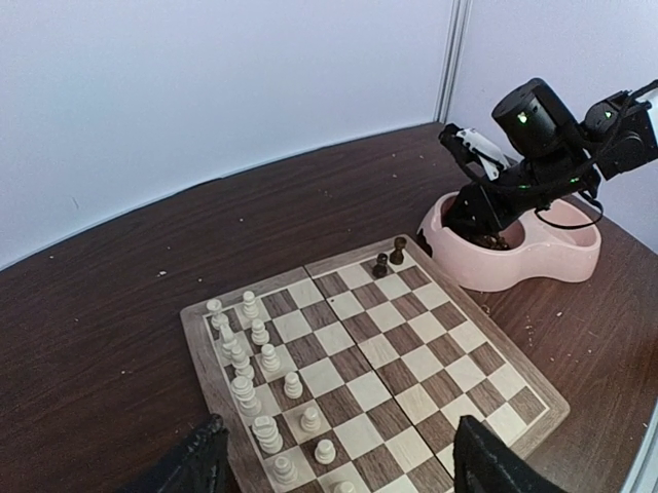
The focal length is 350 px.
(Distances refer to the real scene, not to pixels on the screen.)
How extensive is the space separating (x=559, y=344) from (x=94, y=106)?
704mm

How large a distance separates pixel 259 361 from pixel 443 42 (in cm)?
84.8

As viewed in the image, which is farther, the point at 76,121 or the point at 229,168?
the point at 229,168

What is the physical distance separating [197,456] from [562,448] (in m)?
0.339

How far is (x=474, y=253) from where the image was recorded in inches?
15.10

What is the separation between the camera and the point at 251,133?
590 millimetres

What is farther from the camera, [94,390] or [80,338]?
[80,338]

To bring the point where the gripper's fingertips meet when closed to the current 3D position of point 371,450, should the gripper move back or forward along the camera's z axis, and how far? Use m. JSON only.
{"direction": "forward", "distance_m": 0.145}

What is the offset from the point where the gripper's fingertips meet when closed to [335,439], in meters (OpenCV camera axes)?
(-0.003, 0.089, 0.152)

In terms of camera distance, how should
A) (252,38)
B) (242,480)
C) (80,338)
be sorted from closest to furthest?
(242,480), (80,338), (252,38)

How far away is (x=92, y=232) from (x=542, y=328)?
25.58 inches

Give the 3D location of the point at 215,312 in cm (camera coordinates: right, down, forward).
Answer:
(-11.0, 5.0, 29.6)

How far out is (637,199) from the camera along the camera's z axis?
514mm

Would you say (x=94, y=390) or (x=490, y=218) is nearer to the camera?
(x=94, y=390)

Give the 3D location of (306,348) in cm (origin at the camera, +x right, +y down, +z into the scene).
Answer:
(-2.8, 8.3, 30.5)

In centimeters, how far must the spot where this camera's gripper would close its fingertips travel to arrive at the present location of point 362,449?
17.5

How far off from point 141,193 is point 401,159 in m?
0.485

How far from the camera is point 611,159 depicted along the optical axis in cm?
24.9

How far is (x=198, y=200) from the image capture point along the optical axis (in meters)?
0.516

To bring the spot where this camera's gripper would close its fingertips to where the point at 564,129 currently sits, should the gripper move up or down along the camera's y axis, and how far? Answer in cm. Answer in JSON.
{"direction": "up", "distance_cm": 17.6}

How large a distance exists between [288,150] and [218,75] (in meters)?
0.214

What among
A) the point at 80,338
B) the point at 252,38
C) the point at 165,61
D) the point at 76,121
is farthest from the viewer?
the point at 252,38

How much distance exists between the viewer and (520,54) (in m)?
0.634

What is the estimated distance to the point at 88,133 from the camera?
1.328ft

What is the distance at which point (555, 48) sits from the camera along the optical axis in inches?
22.02

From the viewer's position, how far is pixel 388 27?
0.622 metres

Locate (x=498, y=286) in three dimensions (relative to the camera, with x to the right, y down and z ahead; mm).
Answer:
(196, 36, 392)
